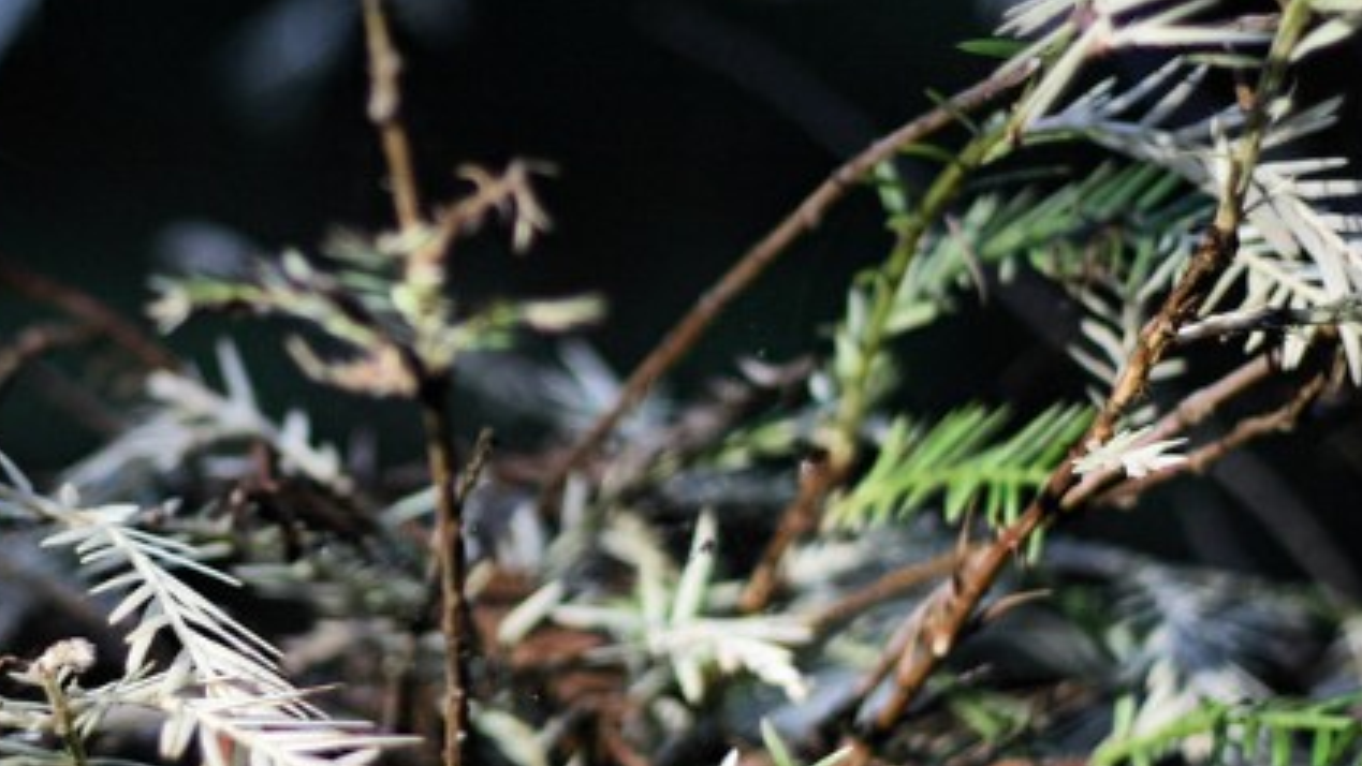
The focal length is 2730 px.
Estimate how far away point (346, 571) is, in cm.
50.9
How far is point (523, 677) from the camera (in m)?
0.521
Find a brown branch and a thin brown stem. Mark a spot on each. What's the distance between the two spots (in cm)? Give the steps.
Brown branch: pixel (439, 461), depth ≈ 43.1 cm
Thin brown stem: pixel (767, 255), depth ≈ 46.9 cm
Difference across the image ≈ 6.9 cm
Depth difference = 46.9 - 43.1 = 3.8 cm
Distance = √(difference across the image² + depth difference²) = √(6.9² + 3.8²) = 7.9 cm
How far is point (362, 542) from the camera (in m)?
0.506
